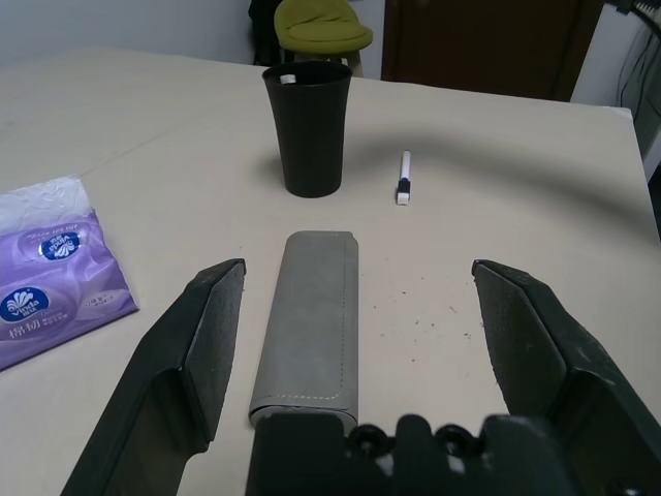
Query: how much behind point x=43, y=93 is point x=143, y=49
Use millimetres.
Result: 923 mm
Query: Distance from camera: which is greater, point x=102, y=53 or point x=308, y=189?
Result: Point x=102, y=53
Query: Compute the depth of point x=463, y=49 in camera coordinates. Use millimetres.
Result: 2097 mm
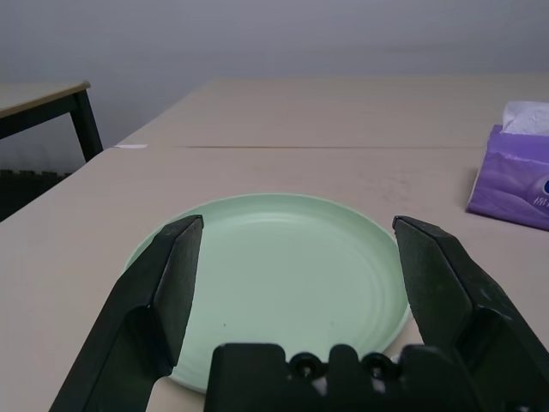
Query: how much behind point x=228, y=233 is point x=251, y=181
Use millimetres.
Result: 103 mm
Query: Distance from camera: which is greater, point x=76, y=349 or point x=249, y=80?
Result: Point x=249, y=80
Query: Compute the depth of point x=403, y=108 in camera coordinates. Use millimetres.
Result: 646 mm
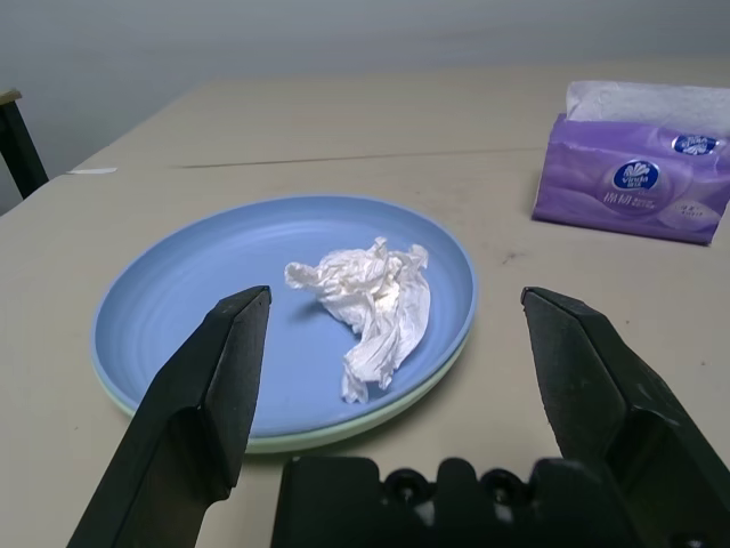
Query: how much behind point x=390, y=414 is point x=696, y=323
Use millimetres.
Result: 67 mm
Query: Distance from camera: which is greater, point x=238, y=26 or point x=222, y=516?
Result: Point x=238, y=26
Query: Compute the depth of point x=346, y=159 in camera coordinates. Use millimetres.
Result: 497 mm
